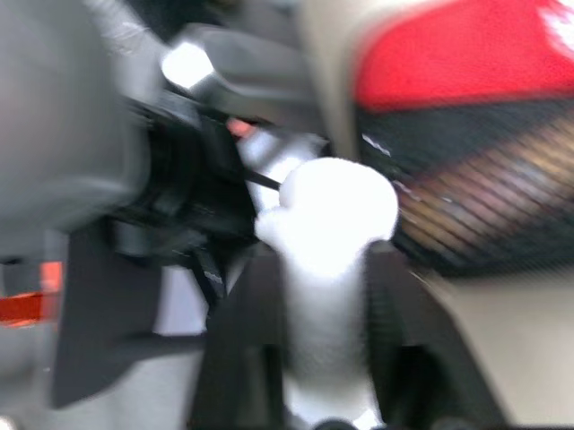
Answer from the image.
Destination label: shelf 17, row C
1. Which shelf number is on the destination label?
The label says shelf 17.
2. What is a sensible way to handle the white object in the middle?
Keep a steady, gentle grip on its sides and move it slowly so it doesn't slip or get crushed.
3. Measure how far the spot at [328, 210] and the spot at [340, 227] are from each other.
0.5 centimeters
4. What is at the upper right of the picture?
It looks like a red and black fabric pouch or bag with a mesh section.
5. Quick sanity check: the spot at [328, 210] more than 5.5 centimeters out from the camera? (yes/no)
yes
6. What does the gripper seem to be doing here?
It seems to be picking up or moving a white, round-topped object.
